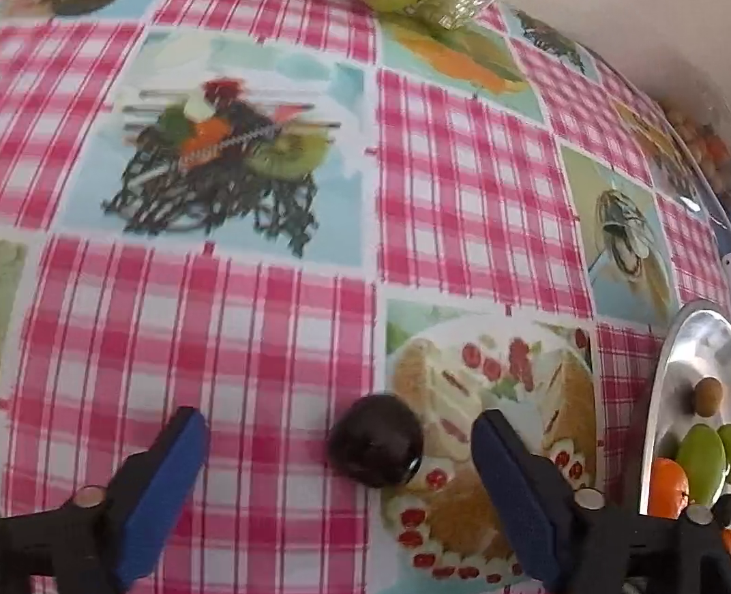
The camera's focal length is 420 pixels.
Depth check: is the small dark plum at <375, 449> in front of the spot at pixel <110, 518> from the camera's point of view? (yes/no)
No.
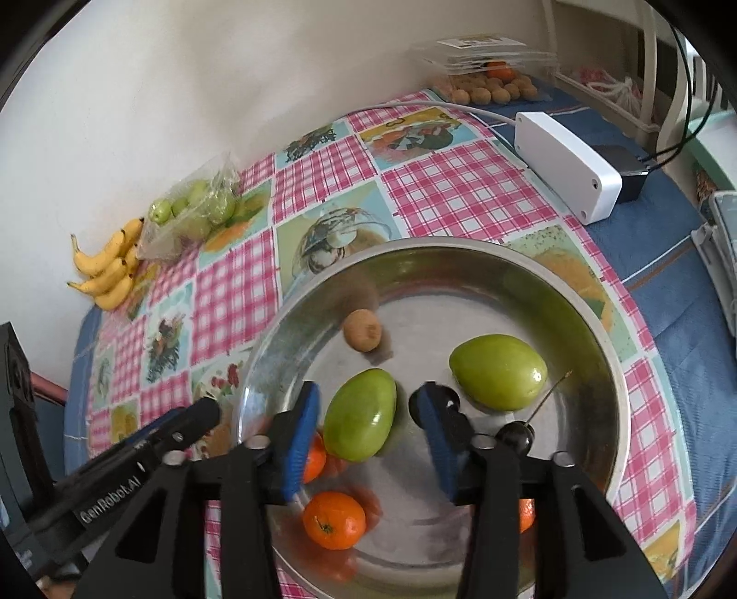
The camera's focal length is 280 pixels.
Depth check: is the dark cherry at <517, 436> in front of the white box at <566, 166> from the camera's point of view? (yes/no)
Yes.
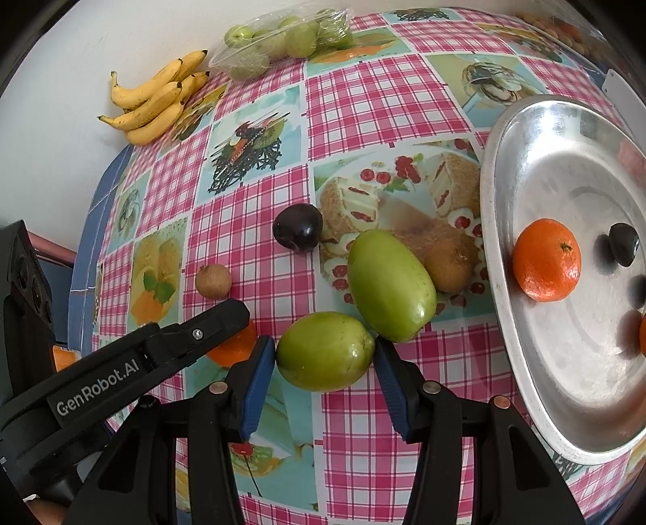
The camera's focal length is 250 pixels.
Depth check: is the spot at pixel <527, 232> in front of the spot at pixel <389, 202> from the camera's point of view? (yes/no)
Yes.
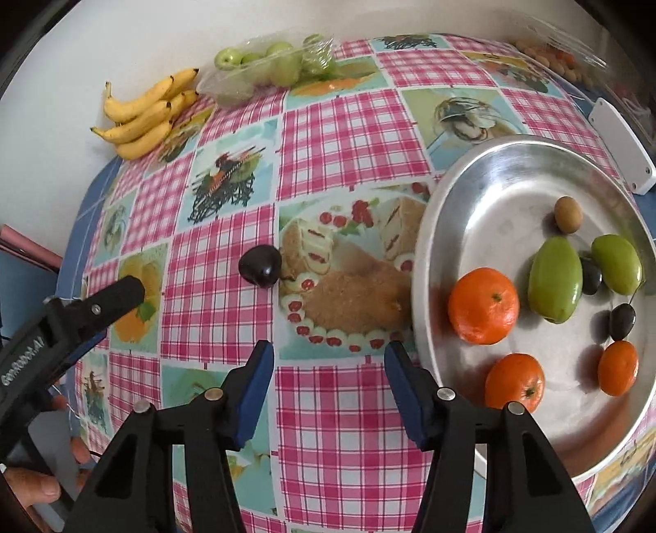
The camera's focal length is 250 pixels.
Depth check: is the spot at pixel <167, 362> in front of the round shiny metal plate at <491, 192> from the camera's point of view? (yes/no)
No.
